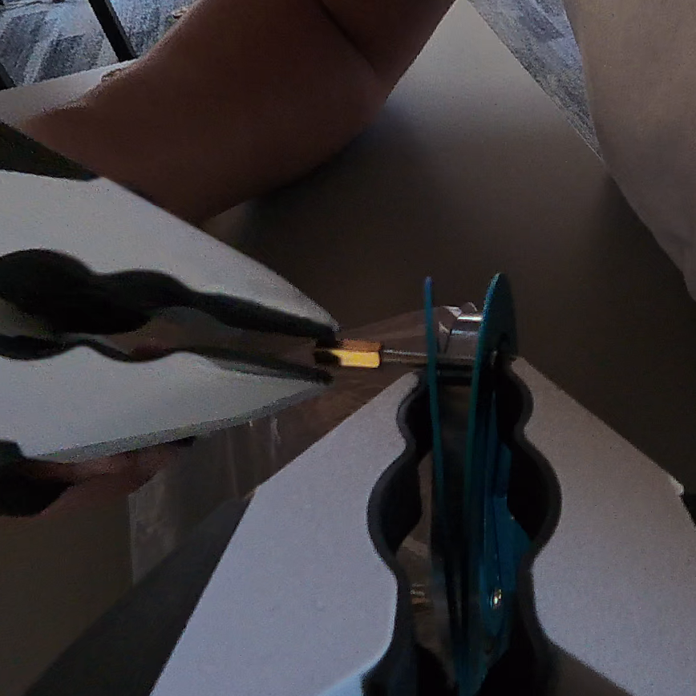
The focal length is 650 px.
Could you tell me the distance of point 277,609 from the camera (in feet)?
0.25

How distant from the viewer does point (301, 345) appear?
0.31m

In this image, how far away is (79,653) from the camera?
2.95 inches

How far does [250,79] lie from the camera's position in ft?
1.23

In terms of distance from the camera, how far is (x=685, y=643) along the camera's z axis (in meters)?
0.06

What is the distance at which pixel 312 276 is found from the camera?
0.37 metres

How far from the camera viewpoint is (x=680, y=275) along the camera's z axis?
29.9 centimetres
